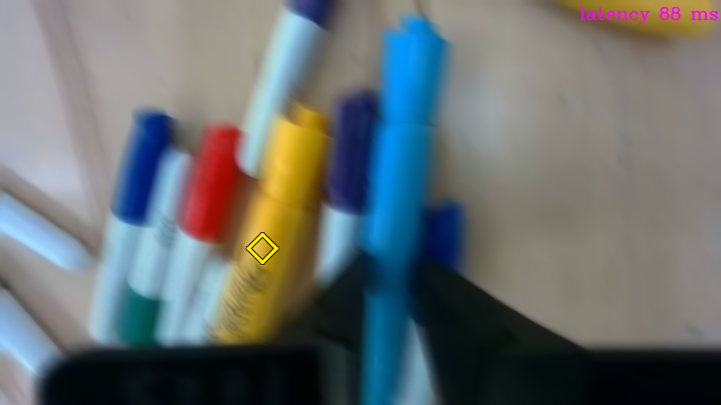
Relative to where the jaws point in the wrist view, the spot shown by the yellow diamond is 0.006 m up.
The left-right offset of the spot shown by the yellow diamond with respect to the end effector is 0.040 m left.
